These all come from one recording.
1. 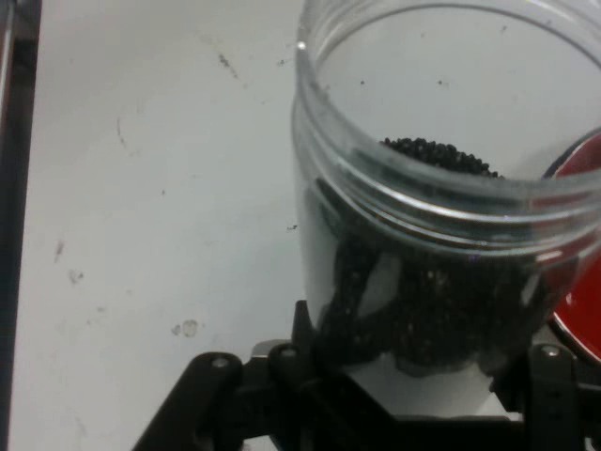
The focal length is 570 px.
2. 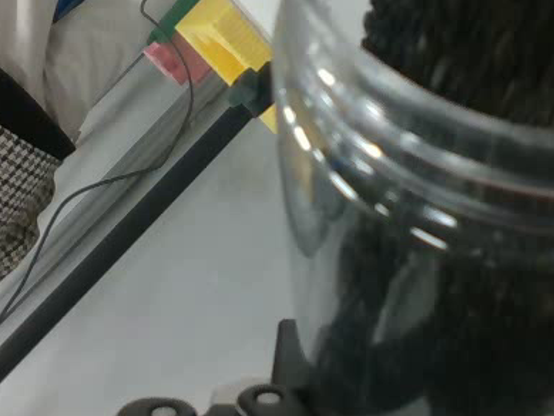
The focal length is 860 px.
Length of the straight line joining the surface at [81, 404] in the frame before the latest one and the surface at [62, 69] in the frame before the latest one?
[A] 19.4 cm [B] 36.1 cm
[B]
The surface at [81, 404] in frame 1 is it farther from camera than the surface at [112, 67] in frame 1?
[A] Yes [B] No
[B]
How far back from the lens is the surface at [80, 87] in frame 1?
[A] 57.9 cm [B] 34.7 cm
[A]
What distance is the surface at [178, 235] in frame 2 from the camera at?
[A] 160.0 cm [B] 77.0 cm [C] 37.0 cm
[A]
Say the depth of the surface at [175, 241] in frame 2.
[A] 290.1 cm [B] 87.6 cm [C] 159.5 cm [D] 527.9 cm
[C]
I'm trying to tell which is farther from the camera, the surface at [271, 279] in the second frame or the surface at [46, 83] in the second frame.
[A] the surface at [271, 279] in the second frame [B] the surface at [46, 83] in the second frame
[B]
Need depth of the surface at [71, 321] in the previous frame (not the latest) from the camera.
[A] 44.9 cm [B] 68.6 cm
[A]
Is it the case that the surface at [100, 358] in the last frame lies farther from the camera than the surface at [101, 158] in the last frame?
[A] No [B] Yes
[A]
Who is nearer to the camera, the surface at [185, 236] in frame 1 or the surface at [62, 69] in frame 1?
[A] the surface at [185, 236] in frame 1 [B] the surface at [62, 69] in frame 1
[A]
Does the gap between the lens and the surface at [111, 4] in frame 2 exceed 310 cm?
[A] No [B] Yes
[A]
